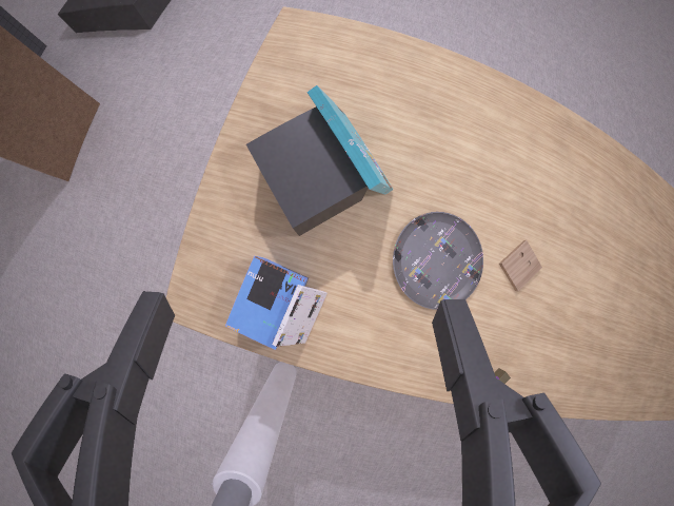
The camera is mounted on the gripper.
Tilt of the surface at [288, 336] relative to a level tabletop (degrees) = 67°
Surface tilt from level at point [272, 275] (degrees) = 0°
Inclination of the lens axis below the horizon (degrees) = 87°
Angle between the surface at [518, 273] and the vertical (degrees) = 90°
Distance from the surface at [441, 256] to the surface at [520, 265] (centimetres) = 15 cm
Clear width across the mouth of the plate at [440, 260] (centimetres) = 15 cm
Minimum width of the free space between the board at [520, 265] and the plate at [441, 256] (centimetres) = 4 cm
